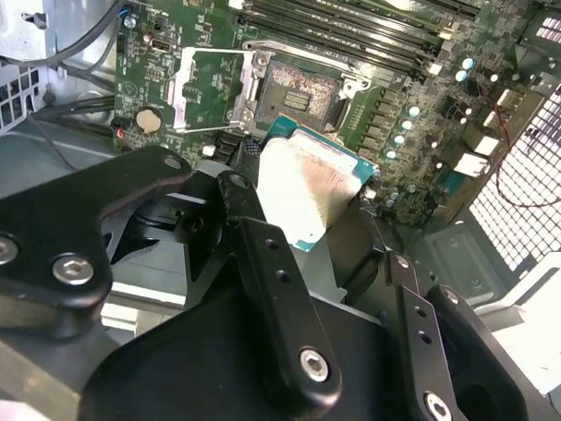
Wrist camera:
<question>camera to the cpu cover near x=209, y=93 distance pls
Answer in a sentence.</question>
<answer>Measured from the camera, the cpu cover near x=209, y=93 is 0.293 meters away.</answer>
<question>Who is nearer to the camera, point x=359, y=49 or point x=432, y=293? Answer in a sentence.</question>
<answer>Looking at point x=359, y=49 and point x=432, y=293, the camera sits closer to point x=432, y=293.</answer>
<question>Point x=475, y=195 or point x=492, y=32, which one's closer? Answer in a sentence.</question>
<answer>Looking at point x=492, y=32 and point x=475, y=195, what sits nearer the lens is point x=492, y=32.</answer>
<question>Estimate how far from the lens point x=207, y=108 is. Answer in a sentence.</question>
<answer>The depth at point x=207, y=108 is 0.300 meters.</answer>
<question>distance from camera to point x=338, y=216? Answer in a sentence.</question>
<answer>Point x=338, y=216 appears at a camera distance of 0.154 meters.</answer>
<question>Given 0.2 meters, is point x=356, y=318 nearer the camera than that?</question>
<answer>yes</answer>
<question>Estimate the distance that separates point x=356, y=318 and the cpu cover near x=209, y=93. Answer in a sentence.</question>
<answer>The distance from point x=356, y=318 to the cpu cover near x=209, y=93 is 0.249 meters.</answer>
